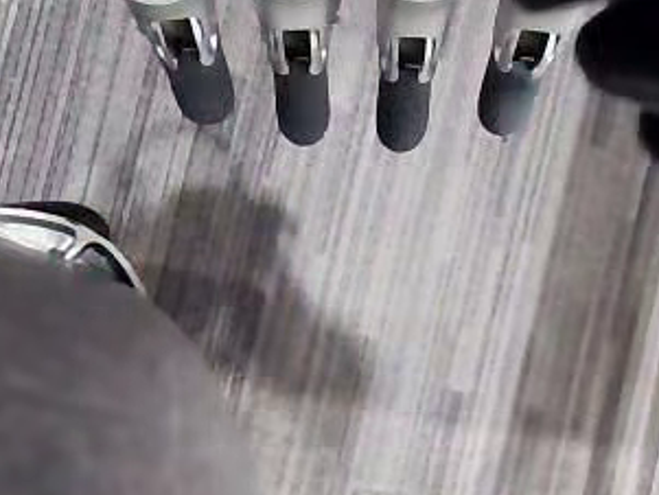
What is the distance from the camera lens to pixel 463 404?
718mm

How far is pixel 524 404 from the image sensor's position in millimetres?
743

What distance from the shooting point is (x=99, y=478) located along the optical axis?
0.314 ft

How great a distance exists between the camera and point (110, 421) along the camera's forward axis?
10.6cm

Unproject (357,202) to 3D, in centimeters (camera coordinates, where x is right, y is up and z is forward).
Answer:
(3.1, 4.5, 67.9)

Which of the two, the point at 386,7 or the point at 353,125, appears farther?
the point at 353,125

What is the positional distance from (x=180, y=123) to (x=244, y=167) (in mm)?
67

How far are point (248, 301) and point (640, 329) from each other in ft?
1.598

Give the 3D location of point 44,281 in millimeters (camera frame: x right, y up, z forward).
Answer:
(-53, -7, 130)

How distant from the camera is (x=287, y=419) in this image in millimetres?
656

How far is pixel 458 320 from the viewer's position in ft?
2.347

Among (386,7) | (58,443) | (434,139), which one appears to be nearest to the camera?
(58,443)

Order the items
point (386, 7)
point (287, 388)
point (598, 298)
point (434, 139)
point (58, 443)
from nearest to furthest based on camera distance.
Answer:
point (58, 443) → point (386, 7) → point (287, 388) → point (434, 139) → point (598, 298)

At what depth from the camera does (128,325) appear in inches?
5.29

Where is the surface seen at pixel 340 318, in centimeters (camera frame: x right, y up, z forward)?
(1.3, -7.2, 67.3)

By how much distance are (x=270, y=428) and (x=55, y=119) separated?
0.336m

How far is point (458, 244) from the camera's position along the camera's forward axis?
71.5 cm

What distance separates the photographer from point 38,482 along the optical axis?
91 mm

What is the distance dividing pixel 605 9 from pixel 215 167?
1.884 feet

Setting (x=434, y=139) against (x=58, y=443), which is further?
(x=434, y=139)

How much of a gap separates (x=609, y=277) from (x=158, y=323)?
2.395 ft

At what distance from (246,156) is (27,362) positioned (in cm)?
54.5

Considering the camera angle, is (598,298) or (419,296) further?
(598,298)
